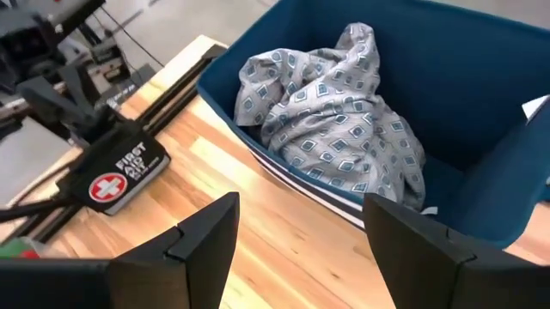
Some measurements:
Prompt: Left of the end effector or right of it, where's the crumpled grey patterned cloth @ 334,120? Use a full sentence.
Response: The side of the gripper that the crumpled grey patterned cloth @ 334,120 is on is the right.

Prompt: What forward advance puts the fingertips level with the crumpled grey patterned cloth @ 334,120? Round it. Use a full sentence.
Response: Moving straight along its axis, the tool tip reaches the level of the crumpled grey patterned cloth @ 334,120 after 27 cm.

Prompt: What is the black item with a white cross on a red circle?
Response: A first aid kit

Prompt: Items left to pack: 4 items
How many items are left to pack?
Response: There are 4 items left to pack.

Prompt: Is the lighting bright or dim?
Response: The scene is brightly lit.

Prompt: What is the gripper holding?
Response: Nothing

